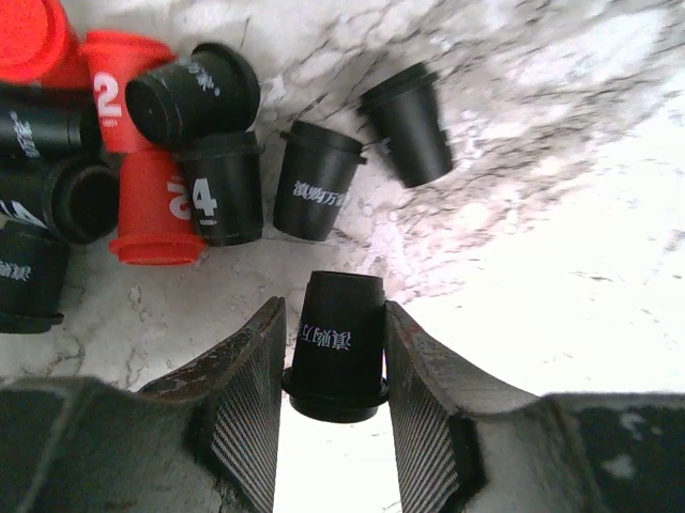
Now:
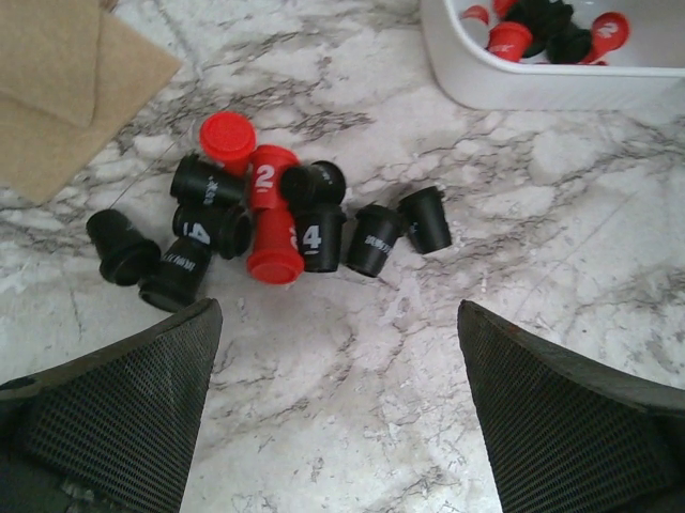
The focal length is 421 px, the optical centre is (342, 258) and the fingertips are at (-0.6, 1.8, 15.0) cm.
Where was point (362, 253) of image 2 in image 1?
[294, 210]
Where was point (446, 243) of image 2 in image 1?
[442, 166]
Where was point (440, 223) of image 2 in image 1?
[430, 134]
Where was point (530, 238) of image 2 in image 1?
[603, 125]
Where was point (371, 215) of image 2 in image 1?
[298, 146]
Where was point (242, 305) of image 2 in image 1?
[137, 296]
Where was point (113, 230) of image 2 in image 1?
out of view
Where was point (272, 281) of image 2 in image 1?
[168, 263]
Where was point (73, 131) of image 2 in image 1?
out of view
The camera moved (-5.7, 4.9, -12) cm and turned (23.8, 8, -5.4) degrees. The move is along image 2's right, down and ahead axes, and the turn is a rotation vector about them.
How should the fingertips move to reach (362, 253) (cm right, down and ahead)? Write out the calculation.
In image 1: (294, 210)
Lens distortion: small
With the camera's turn undone = (294, 210) rotated by (-23.8, -8, 5.4) degrees = (226, 383)
Disparity in x = 226 - 362 = -136 px
Pixels from centre = 226 - 342 = -116 px
Depth = (focal length * move right - pixels from centre * move ahead) / disparity = (421 * (-5.7) - (-116) * (-12)) / (-136) = (-2399.7 - 1392) / (-136) = -3791.7 / (-136) = 27.9 cm
Right of the camera = (x - centre x) * depth / focal length = (362 - 342) * 27.9 / 421 = 1.3 cm
Down from the camera = (y - centre y) * depth / focal length = (253 - 258) * 27.9 / 421 = -0.3 cm
Offset = (right, down, depth) - fingertips = (1.3, -0.3, 27.9) - (-0.6, 1.8, 15.0) = (1.9, -2.1, 12.9) cm
Between the fingers? no
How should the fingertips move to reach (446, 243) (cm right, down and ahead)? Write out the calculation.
In image 1: (442, 166)
Lens distortion: small
With the camera's turn undone = (442, 166) rotated by (-23.8, -8, 5.4) degrees = (381, 350)
Disparity in y = 350 - 243 = 107 px
Pixels from centre = 350 - 258 = 92 px
Depth = (focal length * move down - pixels from centre * move ahead) / disparity = (421 * 4.9 - 92 * (-12)) / 107 = (2062.9 - (-1104)) / 107 = 3166.9 / 107 = 29.6 cm
Right of the camera = (x - centre x) * depth / focal length = (446 - 342) * 29.6 / 421 = 7.3 cm
Down from the camera = (y - centre y) * depth / focal length = (243 - 258) * 29.6 / 421 = -1.1 cm
Offset = (right, down, depth) - fingertips = (7.3, -1.1, 29.6) - (-0.6, 1.8, 15.0) = (7.9, -2.9, 14.6) cm
Between the fingers? no
